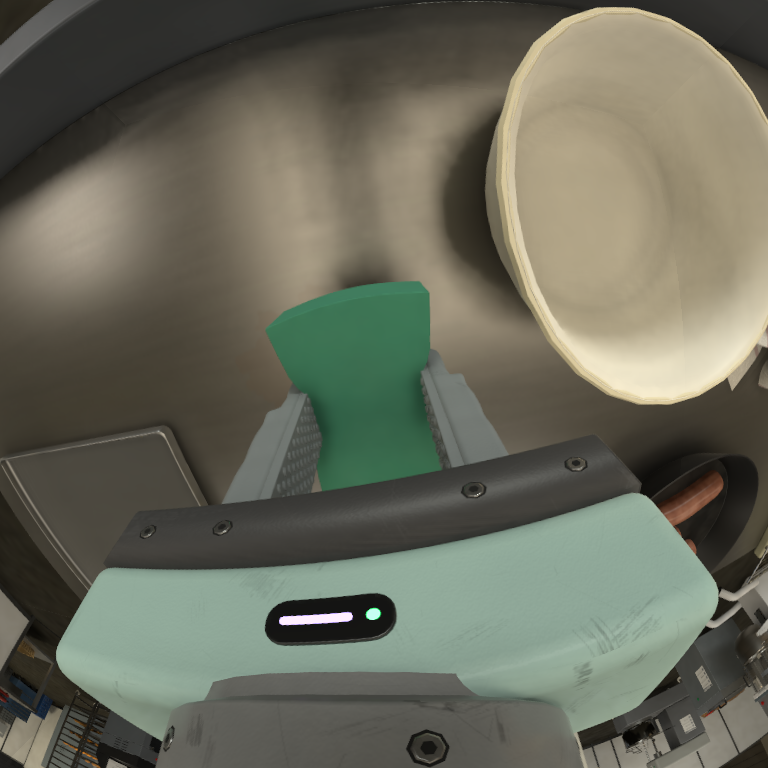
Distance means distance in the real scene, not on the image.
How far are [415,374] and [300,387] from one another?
4.8 cm

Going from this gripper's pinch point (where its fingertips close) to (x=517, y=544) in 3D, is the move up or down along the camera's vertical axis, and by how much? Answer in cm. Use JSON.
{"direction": "down", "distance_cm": 2.4}

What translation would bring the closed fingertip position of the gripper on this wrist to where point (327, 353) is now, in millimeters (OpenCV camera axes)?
(-15, -12, -34)

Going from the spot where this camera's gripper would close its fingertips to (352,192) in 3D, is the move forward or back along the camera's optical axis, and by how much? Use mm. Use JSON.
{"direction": "forward", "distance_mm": 47}

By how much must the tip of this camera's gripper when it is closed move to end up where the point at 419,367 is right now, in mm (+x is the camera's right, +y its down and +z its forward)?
(21, -7, -31)

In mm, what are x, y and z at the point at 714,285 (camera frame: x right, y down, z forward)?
(242, -72, 201)

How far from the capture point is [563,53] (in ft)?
0.441

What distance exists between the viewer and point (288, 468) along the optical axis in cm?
11.5

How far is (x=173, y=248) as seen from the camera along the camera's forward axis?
9.46 inches

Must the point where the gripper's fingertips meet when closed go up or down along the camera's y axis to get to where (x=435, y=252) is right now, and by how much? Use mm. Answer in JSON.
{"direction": "up", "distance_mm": 90}

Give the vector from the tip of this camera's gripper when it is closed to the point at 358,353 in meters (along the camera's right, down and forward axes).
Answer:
(-0.003, -0.012, -0.034)

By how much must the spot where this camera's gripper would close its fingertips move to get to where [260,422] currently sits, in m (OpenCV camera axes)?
(-0.093, 0.031, 0.112)

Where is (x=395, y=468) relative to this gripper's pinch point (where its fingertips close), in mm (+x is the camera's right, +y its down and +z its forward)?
(12, 39, -12)

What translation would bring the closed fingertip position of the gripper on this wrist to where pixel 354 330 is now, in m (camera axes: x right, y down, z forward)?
(-0.004, -0.021, -0.037)

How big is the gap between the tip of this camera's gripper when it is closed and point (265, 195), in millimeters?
154

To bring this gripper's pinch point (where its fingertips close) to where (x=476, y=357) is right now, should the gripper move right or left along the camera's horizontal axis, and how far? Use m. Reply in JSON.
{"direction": "right", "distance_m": 0.076}

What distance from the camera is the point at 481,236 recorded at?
0.246m

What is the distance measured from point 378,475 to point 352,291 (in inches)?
3.33

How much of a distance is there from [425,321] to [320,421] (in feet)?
0.203

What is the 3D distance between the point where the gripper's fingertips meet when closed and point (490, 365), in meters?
0.132
